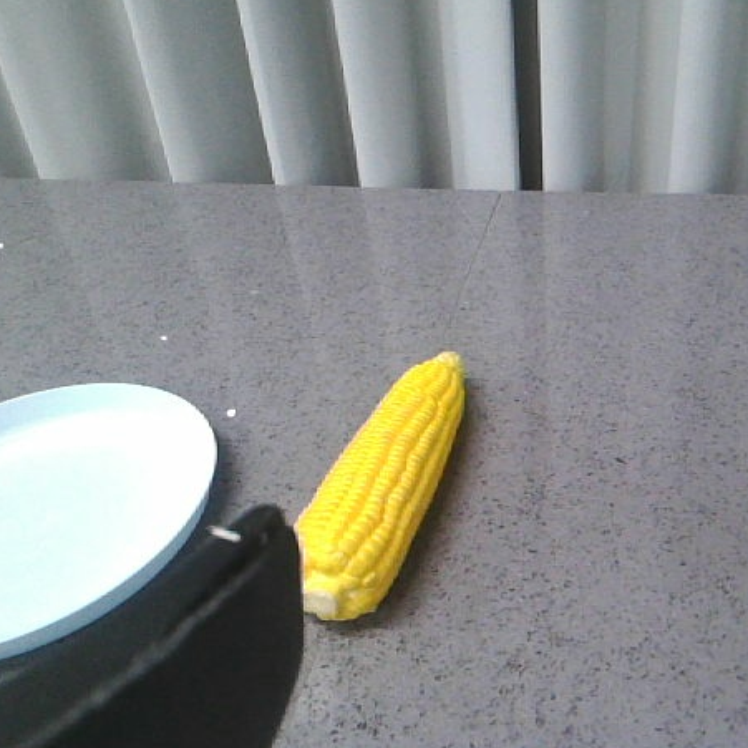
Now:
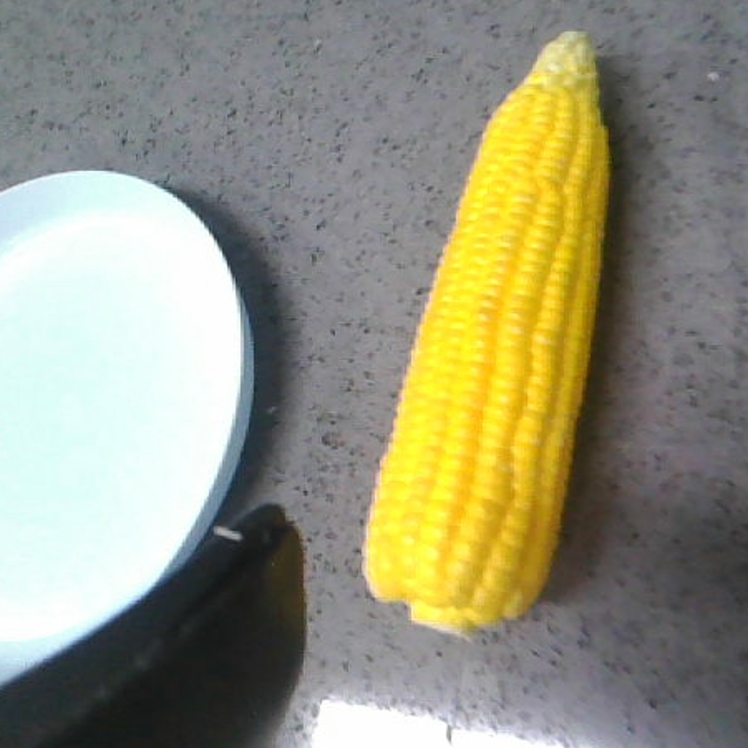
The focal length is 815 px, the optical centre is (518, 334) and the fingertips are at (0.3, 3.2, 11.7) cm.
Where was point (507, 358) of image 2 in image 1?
[393, 459]
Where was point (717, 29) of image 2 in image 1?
[530, 373]
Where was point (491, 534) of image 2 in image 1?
[367, 532]
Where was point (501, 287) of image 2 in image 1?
[396, 430]
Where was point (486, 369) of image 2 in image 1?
[380, 461]
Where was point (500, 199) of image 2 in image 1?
[402, 398]
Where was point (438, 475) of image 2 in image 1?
[343, 501]
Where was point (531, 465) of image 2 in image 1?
[396, 509]
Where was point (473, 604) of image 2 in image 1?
[347, 568]
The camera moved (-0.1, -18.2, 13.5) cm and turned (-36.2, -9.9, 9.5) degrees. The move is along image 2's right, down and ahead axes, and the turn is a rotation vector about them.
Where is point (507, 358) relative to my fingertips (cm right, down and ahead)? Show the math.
In image 1: (393, 459)
Lens distortion: small
With the camera's turn undone = (393, 459) rotated by (36.2, 9.9, -9.5) degrees = (511, -78)
Shift in y = -78 - 358 = -436 px
Pixels from centre = -78 - 334 = -412 px
Depth = (focal length * move down - pixels from centre * move ahead) / shift = (815 * (-18.2) - (-412) * 13.5) / (-436) = (-14833 - (-5562)) / (-436) = -9271 / (-436) = 21.3 cm
Right of the camera = (x - centre x) * depth / focal length = (507 - 518) * 21.3 / 815 = -0.3 cm
Down from the camera = (y - centre y) * depth / focal length = (358 - 334) * 21.3 / 815 = 0.6 cm
From the fingertips = (right, down, depth) - fingertips = (-0.3, 0.6, 21.3) - (0.3, 3.2, 11.7) = (-0.6, -2.6, 9.6) cm
Between the fingers? no
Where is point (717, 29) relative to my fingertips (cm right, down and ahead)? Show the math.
In image 1: (530, 373)
Lens distortion: small
With the camera's turn undone = (530, 373) rotated by (36.2, 9.9, -9.5) degrees = (651, -226)
Shift in y = -226 - 29 = -255 px
Pixels from centre = -226 - 334 = -560 px
Depth = (focal length * move down - pixels from centre * move ahead) / shift = (815 * (-18.2) - (-560) * 13.5) / (-255) = (-14833 - (-7560)) / (-255) = -7273 / (-255) = 28.5 cm
Right of the camera = (x - centre x) * depth / focal length = (717 - 518) * 28.5 / 815 = 7.0 cm
Down from the camera = (y - centre y) * depth / focal length = (29 - 334) * 28.5 / 815 = -10.7 cm
From the fingertips = (right, down, depth) - fingertips = (7.0, -10.7, 28.5) - (0.3, 3.2, 11.7) = (6.7, -13.9, 16.8) cm
Between the fingers? no
